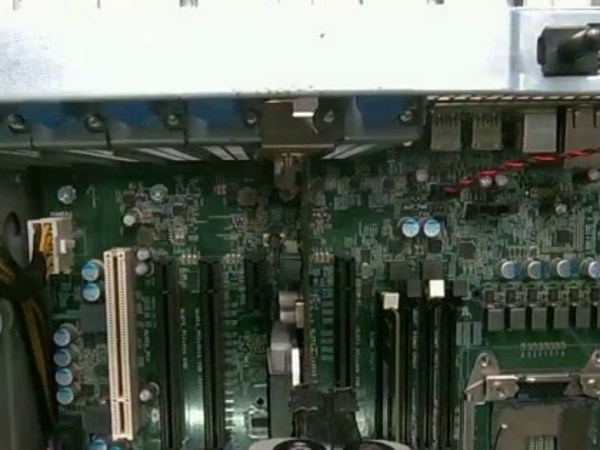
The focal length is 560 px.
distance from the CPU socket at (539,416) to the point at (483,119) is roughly 0.14 meters
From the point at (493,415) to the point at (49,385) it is 0.21 meters.
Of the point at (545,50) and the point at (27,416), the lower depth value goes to the point at (545,50).
